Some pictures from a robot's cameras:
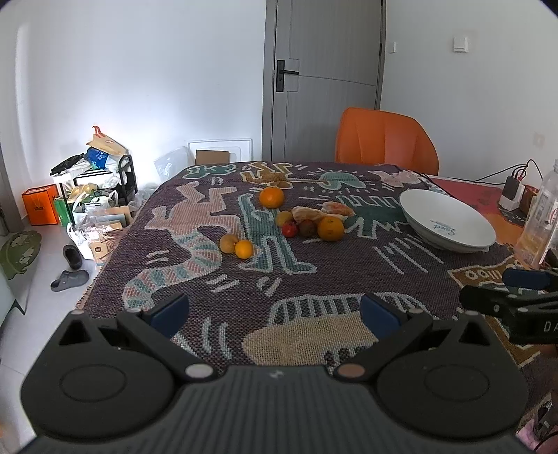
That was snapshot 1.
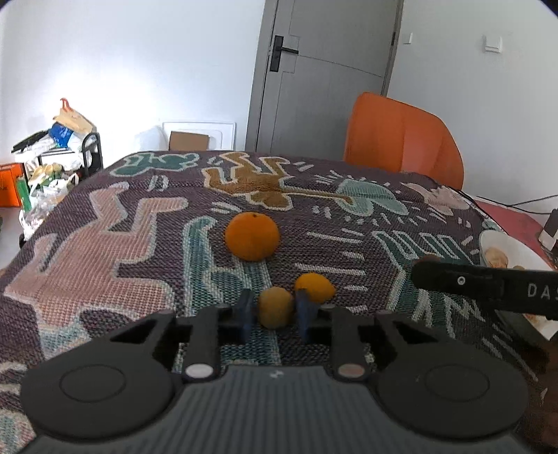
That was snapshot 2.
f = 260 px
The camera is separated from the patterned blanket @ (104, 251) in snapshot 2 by 18.5cm.
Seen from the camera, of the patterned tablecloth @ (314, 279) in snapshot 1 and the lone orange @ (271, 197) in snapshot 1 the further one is the lone orange.
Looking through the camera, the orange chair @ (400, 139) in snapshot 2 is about 71.4cm away.
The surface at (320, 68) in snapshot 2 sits 134.5cm from the camera.
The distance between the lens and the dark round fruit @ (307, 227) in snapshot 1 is 37.7cm.
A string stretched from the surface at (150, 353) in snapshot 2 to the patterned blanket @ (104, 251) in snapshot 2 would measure 16.6cm.
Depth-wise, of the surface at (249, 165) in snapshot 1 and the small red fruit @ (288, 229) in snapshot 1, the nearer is the small red fruit @ (288, 229) in snapshot 1.
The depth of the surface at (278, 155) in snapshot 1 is 186.2cm.
